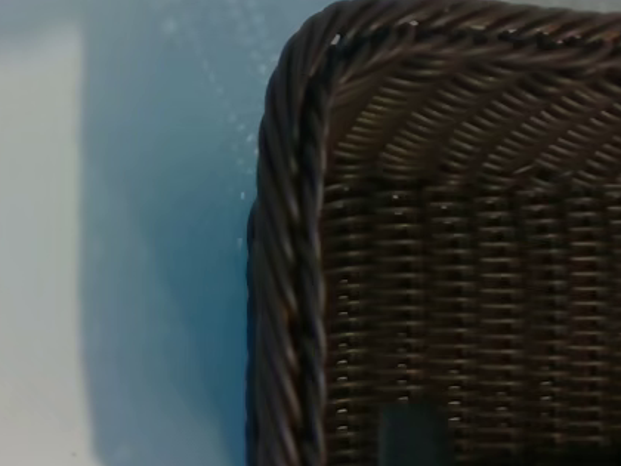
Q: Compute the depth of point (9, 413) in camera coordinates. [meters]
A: 0.189 meters
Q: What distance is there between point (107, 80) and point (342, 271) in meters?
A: 0.080 meters
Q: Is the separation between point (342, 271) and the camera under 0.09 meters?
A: no
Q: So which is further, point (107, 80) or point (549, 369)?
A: point (549, 369)
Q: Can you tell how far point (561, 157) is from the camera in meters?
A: 0.218 meters
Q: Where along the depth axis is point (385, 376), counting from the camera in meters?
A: 0.218 meters
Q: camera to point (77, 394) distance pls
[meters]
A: 0.196 meters
